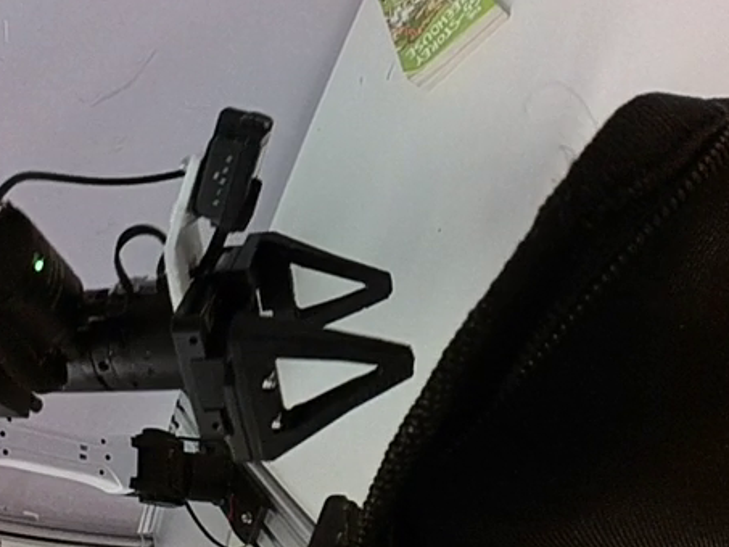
Depth estimate for pixel (578, 52), please. Roughly is fine.

Looking through the camera, pixel (578, 52) is about 45 centimeters away.

How far is the green book at (440, 7) from me, looking through this camera? Roughly is fine.

The z-distance from the camera to the green book at (440, 7) is 58 centimeters.

Distance of pixel (152, 481) from the lens? Roughly is fine.

The estimated depth of pixel (152, 481) from the camera is 56 centimeters.

How far apart, point to point, are the green book at (440, 7) and pixel (308, 103)? Roughly is fine.

Straight-line distance, the green book at (440, 7) to pixel (308, 103): 29 centimeters.

Depth estimate for pixel (361, 415), please. Roughly is fine.

Looking through the camera, pixel (361, 415) is about 54 centimeters away.

How far from the camera would you say pixel (222, 494) is? Roughly is fine.

Pixel (222, 494) sits 64 centimeters from the camera.

is pixel (308, 103) further away than 100 centimeters from cam
Yes or no?

no

Give me the range from the camera to pixel (189, 15). Roughly is fine.

Along the camera's viewing axis, pixel (189, 15) is 68 centimeters out.

